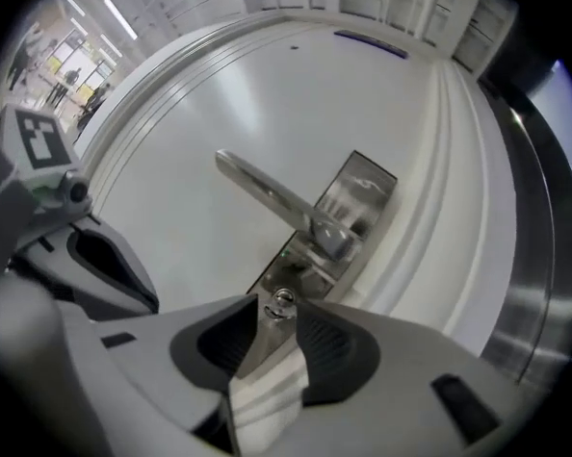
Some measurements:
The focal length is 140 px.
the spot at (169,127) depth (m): 0.213
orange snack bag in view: NO
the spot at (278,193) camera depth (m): 0.098
